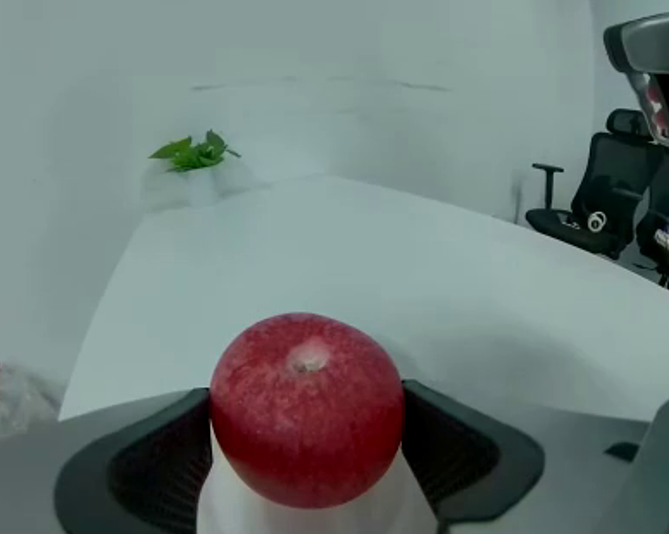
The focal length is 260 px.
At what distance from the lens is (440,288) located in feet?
0.887

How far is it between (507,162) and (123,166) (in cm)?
184.8

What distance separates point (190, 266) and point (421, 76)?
1.062 metres

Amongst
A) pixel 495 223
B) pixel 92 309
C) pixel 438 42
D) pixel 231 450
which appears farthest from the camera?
pixel 438 42

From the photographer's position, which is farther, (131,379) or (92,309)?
(92,309)

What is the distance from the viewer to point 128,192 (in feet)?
1.830

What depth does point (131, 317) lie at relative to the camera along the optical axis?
220 mm

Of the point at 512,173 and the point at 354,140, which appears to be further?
the point at 512,173

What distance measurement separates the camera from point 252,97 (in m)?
0.627

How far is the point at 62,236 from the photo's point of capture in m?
0.494

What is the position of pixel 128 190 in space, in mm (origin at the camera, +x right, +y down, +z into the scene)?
(-548, -209, 556)

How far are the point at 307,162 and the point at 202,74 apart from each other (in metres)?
0.402

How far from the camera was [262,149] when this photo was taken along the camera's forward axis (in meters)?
0.707

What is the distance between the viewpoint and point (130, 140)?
509 millimetres

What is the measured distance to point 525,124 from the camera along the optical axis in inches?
53.07

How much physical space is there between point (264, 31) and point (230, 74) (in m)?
0.165

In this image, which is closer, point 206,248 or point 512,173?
point 206,248

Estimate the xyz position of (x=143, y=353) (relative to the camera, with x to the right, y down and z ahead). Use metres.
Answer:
(-0.161, 0.076, 0.181)

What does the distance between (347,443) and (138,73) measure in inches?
32.32

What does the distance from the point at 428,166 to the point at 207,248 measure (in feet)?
3.303

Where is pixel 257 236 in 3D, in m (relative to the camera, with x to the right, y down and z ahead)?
(-0.121, -0.048, 0.396)

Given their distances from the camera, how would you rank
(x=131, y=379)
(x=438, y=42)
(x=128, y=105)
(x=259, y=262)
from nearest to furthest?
(x=131, y=379) → (x=259, y=262) → (x=128, y=105) → (x=438, y=42)

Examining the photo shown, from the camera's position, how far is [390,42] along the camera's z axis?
2.442 ft
